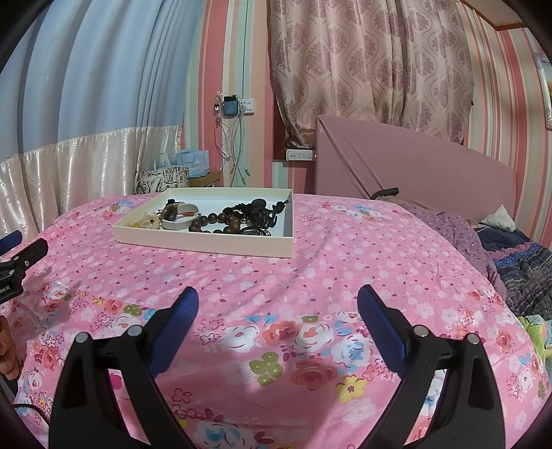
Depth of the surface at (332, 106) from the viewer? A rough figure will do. 0.98 m.
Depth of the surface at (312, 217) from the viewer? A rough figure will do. 0.41 m.
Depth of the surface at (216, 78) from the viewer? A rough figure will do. 0.95 m.
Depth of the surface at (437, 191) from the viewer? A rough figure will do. 1.01 m.
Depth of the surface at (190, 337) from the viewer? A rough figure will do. 0.17 m.
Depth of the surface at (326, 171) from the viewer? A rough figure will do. 1.02 m.
